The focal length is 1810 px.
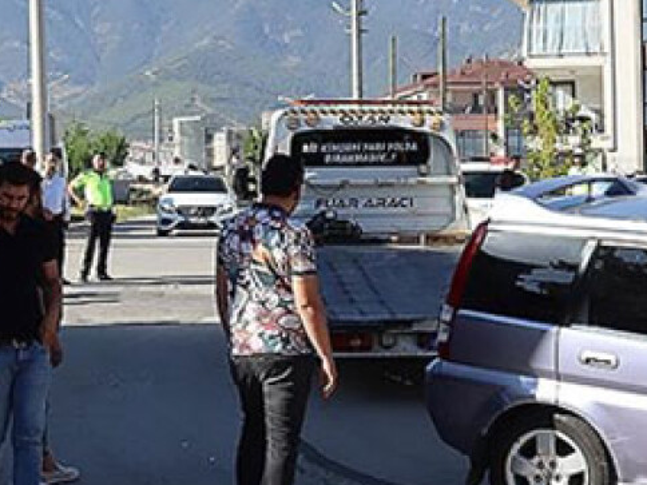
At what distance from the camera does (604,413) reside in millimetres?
8545

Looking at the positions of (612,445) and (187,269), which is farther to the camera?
(187,269)

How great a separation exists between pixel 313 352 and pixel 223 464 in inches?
104

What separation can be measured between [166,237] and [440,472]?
103 feet

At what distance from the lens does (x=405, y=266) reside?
14925 millimetres

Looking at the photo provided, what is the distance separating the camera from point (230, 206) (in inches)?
1255

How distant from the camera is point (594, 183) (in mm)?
10448

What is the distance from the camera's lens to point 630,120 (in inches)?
2479

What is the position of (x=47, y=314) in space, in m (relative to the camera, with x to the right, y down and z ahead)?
(-1.38, 0.36, 9.15)

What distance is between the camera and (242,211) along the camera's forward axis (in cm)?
899

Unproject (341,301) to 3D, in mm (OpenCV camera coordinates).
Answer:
(137, 446, 13746)

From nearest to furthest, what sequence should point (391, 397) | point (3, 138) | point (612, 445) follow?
point (612, 445)
point (391, 397)
point (3, 138)

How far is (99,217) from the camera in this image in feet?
83.5

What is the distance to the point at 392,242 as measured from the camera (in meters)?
16.7

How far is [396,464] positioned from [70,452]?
2.13m

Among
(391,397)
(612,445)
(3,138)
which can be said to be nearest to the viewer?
(612,445)

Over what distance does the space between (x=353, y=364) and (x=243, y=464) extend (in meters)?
5.98

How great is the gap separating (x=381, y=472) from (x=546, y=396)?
232 centimetres

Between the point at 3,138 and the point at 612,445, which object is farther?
the point at 3,138

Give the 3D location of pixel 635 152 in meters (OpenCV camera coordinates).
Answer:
(10.84, -3.12, 62.73)

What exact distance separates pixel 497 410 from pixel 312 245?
124cm

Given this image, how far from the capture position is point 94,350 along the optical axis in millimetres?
17021
